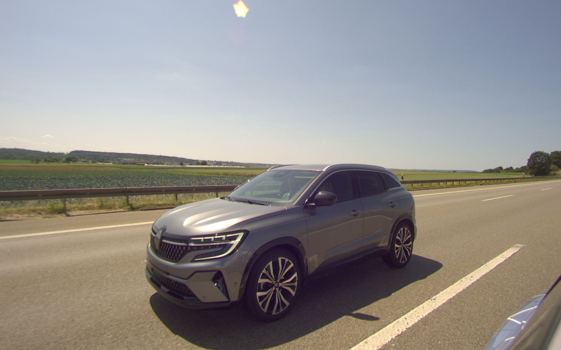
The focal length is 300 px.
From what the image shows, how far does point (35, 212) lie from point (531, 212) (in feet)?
57.5

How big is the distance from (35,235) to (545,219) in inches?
569

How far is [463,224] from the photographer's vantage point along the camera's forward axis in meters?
8.58

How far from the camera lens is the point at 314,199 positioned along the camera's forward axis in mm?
3928

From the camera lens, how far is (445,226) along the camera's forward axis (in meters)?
8.37

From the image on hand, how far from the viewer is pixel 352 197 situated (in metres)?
4.54

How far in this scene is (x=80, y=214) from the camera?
10.2 meters

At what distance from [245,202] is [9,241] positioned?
5908 mm

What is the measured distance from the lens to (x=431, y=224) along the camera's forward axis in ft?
27.9

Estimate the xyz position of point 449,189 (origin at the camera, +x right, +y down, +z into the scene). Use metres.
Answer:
(14.41, 1.19, 25.61)

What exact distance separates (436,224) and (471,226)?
2.75 feet

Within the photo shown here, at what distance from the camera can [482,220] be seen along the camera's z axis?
9481 millimetres

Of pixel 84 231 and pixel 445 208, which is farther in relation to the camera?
pixel 445 208

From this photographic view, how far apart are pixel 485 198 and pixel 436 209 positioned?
7472 millimetres

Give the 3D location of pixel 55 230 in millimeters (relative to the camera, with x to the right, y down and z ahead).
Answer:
(-5654, 1348, 7484)

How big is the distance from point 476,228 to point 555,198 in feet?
46.2

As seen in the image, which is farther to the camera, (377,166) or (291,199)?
(377,166)

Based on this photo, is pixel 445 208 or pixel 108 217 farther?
pixel 445 208

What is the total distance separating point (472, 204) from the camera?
14.0 metres

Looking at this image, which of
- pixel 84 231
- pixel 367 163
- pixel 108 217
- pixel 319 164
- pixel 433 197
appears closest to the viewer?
pixel 367 163

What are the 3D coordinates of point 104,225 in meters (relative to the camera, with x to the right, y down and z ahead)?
(-4.88, 1.35, 8.28)

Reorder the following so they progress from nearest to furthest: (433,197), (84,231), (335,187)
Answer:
(335,187) → (84,231) → (433,197)

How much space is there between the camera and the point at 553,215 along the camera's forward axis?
10589 millimetres
